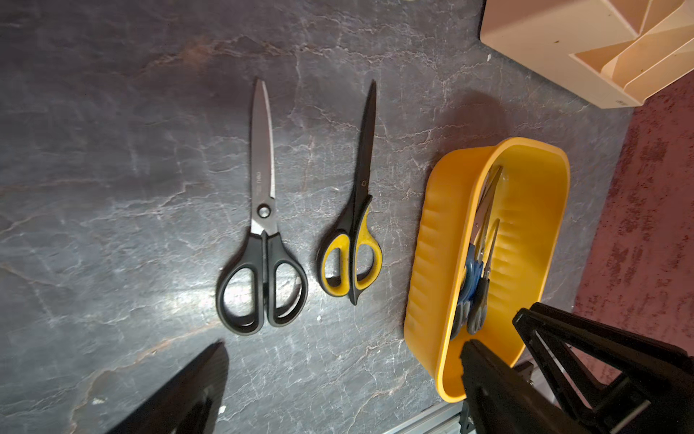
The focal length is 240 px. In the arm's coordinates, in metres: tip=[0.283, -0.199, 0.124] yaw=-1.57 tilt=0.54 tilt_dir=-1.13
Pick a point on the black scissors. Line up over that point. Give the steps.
Black scissors: pixel (264, 255)
Going straight down, the gripper lands at: (278, 256)
Offset right in the image ~ -0.009 m
Offset up in the image ~ 0.001 m
Image right, in the arm's axes = (cos(yaw), sin(yaw)) = (cos(-1.57), sin(-1.57)) = (0.001, -1.000)
Image up, in the arm's axes = (-sin(yaw), cos(yaw)) = (1.000, 0.001)
Move = offset right * image right + offset up * image up = -0.009 * (0.001, -1.000) + 0.001 * (1.000, 0.001) = (0.001, 0.009) m
New position = tip + move = (0.283, -0.199) + (0.001, 0.009) = (0.284, -0.190) m
Length of the move = sqrt(0.001**2 + 0.009**2) = 0.009 m
Lined up before the move (within 0.02 m)? 0.009 < 0.02, so yes
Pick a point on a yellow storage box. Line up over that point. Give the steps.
Yellow storage box: pixel (531, 196)
Going straight down, the gripper lands at: (278, 256)
Offset right in the image ~ 0.296 m
Offset up in the image ~ 0.020 m
Image right, in the arm's axes = (cos(yaw), sin(yaw)) = (cos(-1.57), sin(-1.57)) = (0.001, -1.000)
Image up, in the arm's axes = (-sin(yaw), cos(yaw)) = (1.000, 0.001)
Move = offset right * image right + offset up * image up = 0.296 * (0.001, -1.000) + 0.020 * (1.000, 0.001) = (0.020, -0.296) m
New position = tip + move = (0.283, -0.199) + (0.020, -0.296) = (0.303, -0.495) m
Length of the move = sqrt(0.020**2 + (-0.296)**2) = 0.297 m
Lined up before the move (within 0.02 m)? 0.297 >= 0.02, so no
